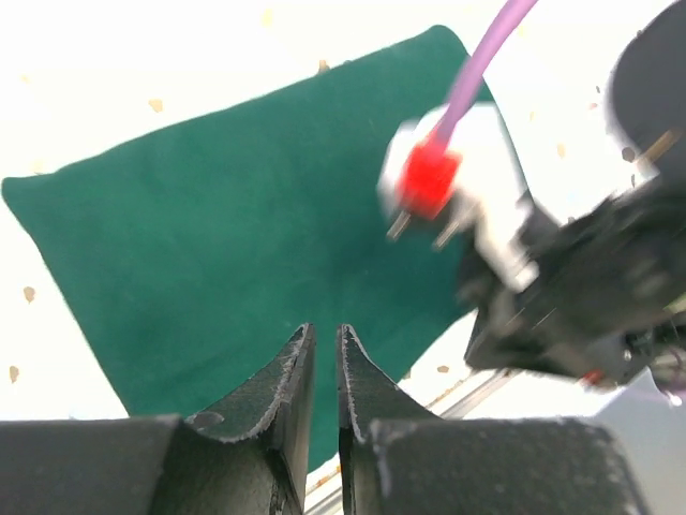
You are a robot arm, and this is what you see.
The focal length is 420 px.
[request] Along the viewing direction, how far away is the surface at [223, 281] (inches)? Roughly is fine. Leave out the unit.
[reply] 11
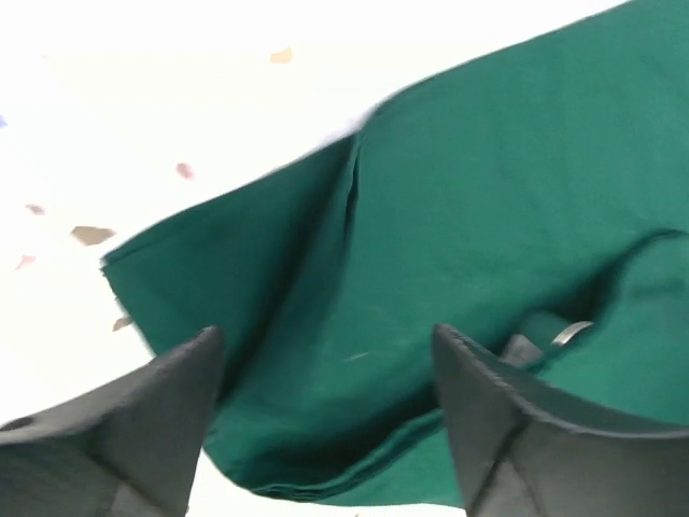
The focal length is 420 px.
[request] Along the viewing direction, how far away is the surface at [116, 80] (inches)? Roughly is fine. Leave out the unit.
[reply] 7
